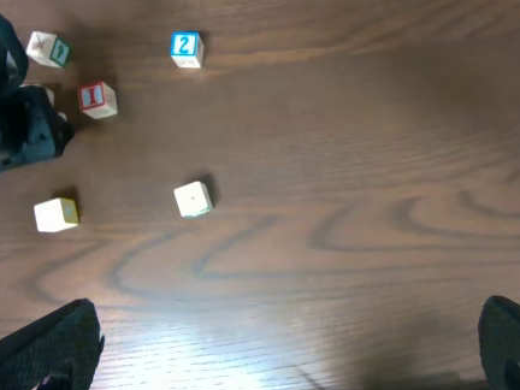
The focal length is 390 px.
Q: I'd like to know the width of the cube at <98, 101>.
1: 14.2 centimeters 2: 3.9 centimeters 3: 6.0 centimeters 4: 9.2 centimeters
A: 2: 3.9 centimeters
